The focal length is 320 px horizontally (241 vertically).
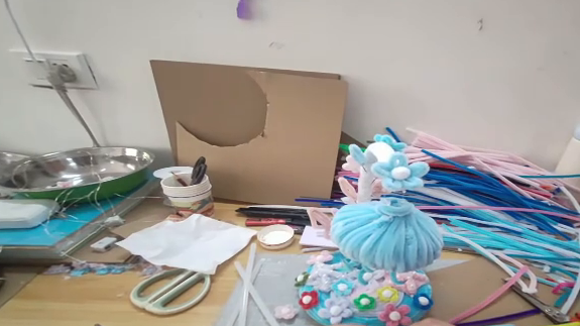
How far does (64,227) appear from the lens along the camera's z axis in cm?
50.4

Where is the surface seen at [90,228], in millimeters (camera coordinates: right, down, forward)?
(-280, 131, 519)

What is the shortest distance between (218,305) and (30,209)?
33.0 cm

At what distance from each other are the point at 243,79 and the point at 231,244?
340 millimetres

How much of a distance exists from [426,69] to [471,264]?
16.46 inches

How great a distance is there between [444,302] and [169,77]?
23.68 inches

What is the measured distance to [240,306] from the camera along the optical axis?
36.6 centimetres

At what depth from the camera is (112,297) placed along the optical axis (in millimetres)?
420

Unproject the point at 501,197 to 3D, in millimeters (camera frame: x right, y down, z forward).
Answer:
(356, 73, 476)

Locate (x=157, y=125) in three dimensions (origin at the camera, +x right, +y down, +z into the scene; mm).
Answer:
(-227, -82, 661)

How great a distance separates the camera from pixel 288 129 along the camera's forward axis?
0.57m

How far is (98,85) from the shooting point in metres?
0.68

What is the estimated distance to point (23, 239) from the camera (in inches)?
18.91

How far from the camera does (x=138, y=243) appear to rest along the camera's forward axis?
0.48 m

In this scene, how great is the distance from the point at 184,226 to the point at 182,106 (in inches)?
10.53

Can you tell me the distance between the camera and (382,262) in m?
0.23

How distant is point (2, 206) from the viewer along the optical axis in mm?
531
